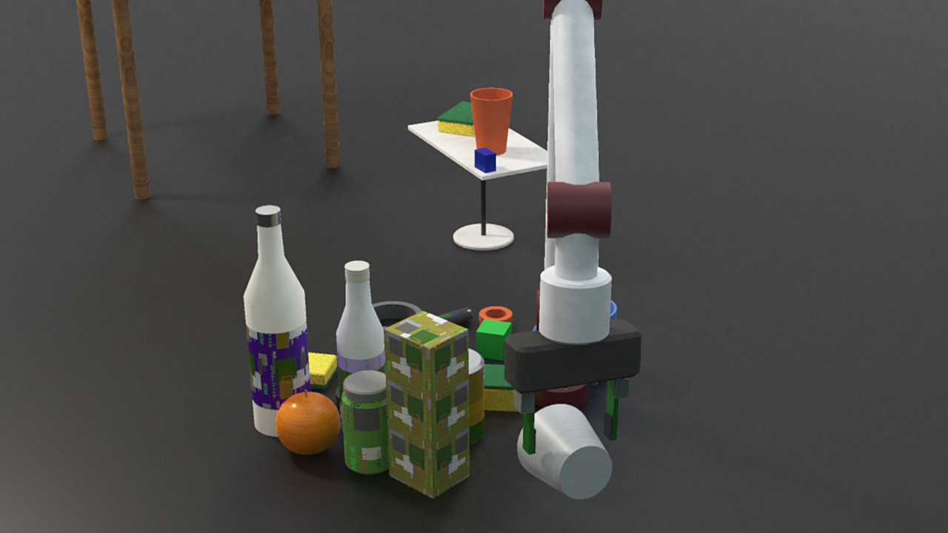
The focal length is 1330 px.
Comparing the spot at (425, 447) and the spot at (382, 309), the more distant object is the spot at (382, 309).
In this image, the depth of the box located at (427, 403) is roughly 1.5 m.
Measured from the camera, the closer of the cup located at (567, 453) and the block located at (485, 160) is the cup.
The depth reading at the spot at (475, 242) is 2.3 m.
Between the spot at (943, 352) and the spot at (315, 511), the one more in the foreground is the spot at (315, 511).
